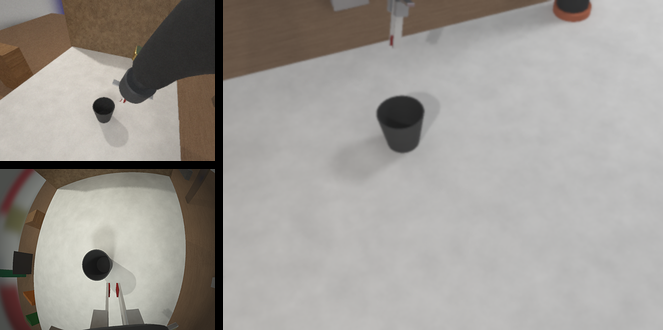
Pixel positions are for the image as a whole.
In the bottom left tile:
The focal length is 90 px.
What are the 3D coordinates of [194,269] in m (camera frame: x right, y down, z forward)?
(1.360, 0.316, 0.828)

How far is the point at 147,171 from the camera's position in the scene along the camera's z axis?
311 millimetres

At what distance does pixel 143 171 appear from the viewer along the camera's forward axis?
1.057 feet

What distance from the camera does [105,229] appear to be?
13.18 inches

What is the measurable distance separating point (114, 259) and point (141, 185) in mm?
379

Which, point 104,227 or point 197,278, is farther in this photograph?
point 197,278

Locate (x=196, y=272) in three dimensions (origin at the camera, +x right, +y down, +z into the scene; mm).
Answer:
(1402, 362, 809)

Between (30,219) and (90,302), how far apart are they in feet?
5.403

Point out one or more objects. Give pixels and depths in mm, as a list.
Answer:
- cup [97,265]: 319 mm

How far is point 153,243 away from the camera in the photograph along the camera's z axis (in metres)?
0.276

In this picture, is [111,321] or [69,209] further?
[69,209]

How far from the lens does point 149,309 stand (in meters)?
0.240

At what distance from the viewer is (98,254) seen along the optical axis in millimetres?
289

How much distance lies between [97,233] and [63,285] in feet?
0.952

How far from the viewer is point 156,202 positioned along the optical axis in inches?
11.43

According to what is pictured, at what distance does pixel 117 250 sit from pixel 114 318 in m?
0.277

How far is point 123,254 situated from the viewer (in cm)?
30.2

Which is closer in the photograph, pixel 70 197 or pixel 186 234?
pixel 70 197
